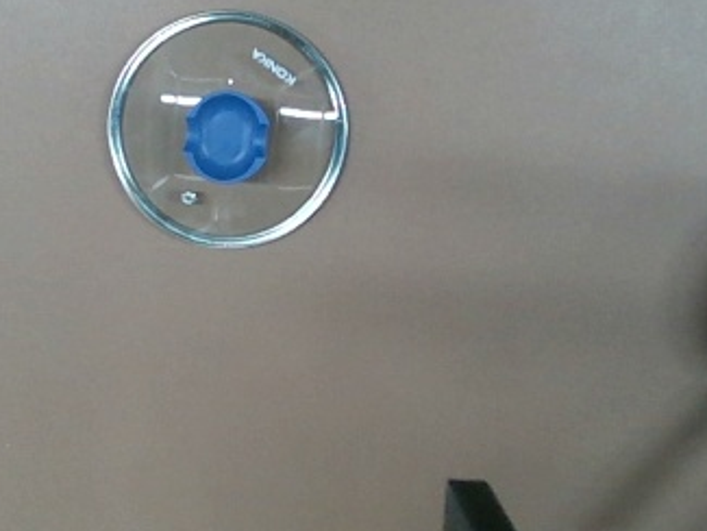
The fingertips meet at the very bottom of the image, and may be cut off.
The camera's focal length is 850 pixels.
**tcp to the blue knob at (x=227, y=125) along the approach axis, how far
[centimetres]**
Still 40.8 cm.

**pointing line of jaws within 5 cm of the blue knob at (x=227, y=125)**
no

